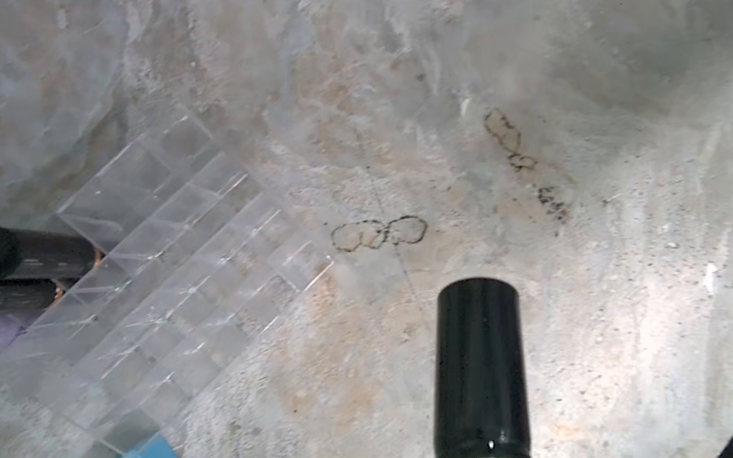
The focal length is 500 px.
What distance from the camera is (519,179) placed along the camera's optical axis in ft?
1.057

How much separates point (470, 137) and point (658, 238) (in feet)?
0.480

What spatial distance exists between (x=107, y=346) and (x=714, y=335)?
393mm

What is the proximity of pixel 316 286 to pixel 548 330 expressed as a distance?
15.4 cm

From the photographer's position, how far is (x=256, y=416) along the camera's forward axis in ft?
1.081

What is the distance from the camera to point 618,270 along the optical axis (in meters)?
0.312

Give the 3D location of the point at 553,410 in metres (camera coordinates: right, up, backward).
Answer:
(0.125, -0.115, -0.310)

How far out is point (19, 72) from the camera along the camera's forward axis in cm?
35.5

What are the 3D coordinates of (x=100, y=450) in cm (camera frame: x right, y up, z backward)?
(-15.3, -12.6, -33.7)

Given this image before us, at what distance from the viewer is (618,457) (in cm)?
30.3

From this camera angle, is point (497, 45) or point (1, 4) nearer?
point (497, 45)

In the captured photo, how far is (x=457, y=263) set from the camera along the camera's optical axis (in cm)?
32.3

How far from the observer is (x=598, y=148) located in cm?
31.8

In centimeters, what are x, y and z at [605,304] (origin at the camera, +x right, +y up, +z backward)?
(16.3, -4.8, -31.1)

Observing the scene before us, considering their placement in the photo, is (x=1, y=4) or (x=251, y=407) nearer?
(x=251, y=407)

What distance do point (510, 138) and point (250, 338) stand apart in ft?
0.672

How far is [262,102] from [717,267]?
32.4 centimetres

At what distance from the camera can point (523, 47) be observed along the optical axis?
32.7 cm

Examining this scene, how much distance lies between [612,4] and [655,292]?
0.622 ft

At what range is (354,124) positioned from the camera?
1.099 ft

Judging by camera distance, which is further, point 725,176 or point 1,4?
point 1,4
